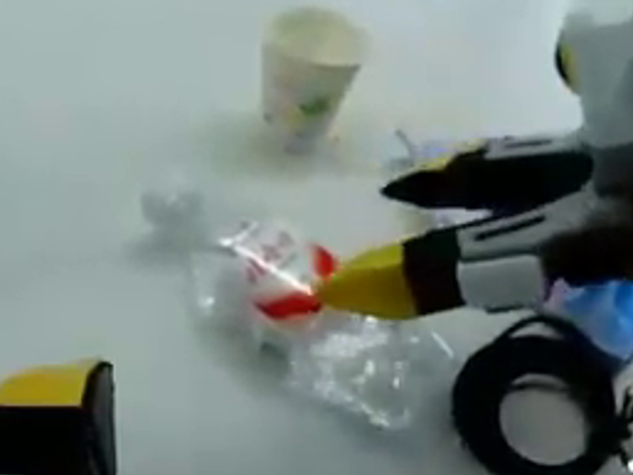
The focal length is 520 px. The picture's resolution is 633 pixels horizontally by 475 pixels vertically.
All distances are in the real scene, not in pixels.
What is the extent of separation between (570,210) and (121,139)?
0.282 meters

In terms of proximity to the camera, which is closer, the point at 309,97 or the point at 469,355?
the point at 469,355

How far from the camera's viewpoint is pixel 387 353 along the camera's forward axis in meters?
0.288

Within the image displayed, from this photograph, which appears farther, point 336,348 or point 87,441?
point 336,348

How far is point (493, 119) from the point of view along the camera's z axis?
18.14 inches

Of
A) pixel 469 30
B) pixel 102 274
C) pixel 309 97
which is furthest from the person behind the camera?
pixel 469 30

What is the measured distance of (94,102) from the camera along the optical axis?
35.0 cm

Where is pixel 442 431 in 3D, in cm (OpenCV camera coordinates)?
(6.5, 10.7, 26.4)

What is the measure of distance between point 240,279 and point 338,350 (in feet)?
0.246

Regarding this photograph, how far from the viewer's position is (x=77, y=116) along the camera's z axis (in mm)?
336

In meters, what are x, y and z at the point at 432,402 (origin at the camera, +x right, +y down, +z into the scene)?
(0.062, 0.093, 0.274)

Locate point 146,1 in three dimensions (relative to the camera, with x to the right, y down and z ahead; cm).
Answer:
(-16.8, -21.9, 44.5)

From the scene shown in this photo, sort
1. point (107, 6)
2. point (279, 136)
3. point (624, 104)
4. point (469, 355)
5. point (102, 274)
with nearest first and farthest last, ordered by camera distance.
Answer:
point (624, 104) → point (102, 274) → point (469, 355) → point (279, 136) → point (107, 6)

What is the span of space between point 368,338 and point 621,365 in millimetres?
175

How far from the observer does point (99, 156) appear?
322mm

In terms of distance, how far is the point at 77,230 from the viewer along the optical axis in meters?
0.285

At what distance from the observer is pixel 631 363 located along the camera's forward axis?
31.5 cm

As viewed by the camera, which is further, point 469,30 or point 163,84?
point 469,30

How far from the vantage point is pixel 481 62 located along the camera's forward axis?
52.5 centimetres

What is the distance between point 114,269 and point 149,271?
0.78 inches

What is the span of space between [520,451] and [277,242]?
179 mm

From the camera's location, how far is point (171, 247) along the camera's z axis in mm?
296

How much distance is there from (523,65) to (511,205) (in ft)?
1.240
